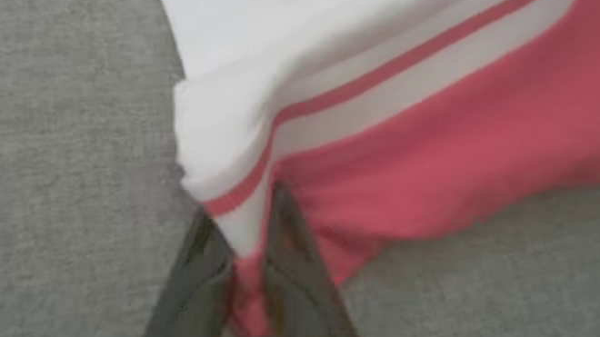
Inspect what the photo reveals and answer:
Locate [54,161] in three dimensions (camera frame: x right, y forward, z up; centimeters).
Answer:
(-5.3, 9.0, 0.2)

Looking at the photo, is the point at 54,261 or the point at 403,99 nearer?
the point at 54,261

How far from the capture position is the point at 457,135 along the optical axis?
111 millimetres

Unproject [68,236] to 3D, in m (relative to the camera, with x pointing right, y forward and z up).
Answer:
(-0.048, 0.087, -0.014)

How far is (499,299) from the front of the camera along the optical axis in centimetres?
11.2

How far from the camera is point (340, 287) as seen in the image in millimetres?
101

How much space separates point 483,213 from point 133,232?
81 millimetres

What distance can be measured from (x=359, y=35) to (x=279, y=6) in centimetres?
2.2

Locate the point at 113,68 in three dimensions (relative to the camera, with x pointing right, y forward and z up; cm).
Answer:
(-4.4, 10.0, 2.4)

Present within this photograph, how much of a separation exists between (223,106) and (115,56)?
35 mm

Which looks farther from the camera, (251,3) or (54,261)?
(251,3)

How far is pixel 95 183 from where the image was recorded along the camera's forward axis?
0.091 metres

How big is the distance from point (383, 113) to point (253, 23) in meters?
0.037

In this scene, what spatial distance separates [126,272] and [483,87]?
0.092 metres

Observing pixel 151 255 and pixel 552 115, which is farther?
pixel 552 115

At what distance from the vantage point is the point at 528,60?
0.380ft

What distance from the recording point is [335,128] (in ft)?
0.332

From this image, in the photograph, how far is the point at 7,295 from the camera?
8.1 centimetres

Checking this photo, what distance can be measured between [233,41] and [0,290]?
0.239 ft

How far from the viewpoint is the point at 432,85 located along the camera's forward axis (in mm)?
108

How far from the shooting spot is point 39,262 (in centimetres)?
8.4
